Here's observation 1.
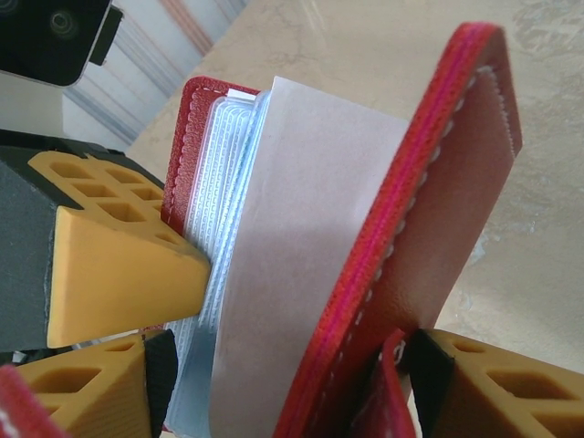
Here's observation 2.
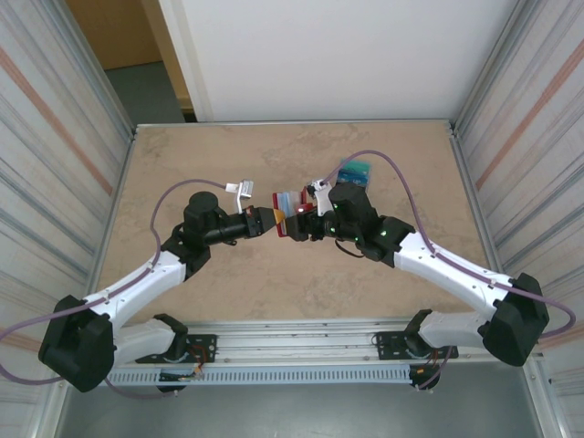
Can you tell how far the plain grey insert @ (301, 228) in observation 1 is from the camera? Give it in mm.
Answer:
90 mm
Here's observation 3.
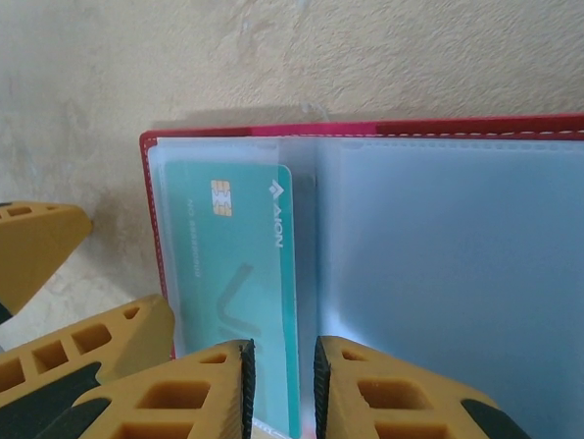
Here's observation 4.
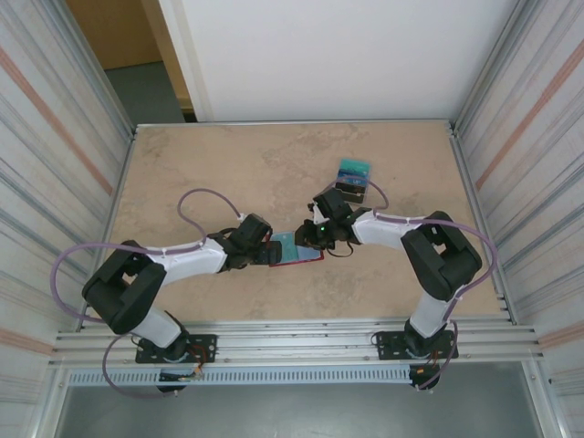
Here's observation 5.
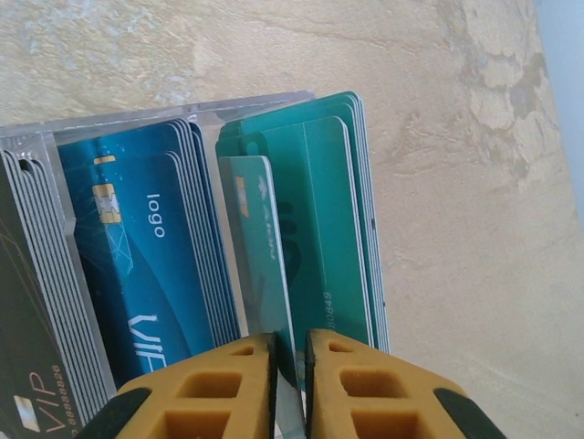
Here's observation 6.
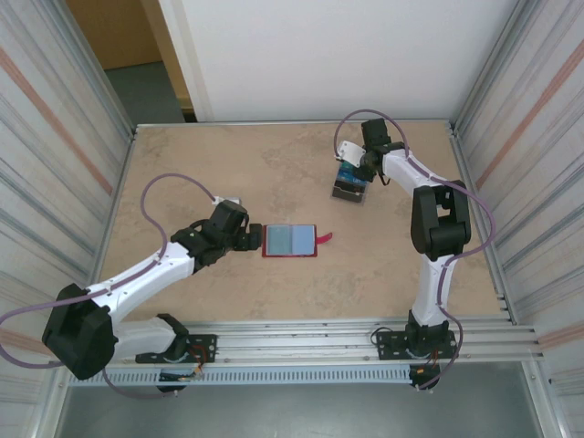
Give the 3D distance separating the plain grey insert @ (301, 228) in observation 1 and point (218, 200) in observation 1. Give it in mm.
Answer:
24 mm
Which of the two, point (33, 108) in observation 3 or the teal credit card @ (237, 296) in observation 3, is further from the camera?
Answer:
point (33, 108) in observation 3
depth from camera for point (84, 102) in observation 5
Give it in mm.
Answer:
129 mm
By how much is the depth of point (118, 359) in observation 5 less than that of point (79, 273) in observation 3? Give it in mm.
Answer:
130 mm
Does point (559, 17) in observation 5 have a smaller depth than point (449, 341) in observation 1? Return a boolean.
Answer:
false
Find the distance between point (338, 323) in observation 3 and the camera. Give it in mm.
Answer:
111 mm
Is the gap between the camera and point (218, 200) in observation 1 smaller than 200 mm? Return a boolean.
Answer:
true
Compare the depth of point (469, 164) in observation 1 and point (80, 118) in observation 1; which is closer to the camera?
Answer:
point (469, 164) in observation 1
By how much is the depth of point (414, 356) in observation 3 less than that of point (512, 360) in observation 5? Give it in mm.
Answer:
165 mm
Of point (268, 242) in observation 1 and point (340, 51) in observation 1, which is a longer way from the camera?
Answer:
point (340, 51) in observation 1
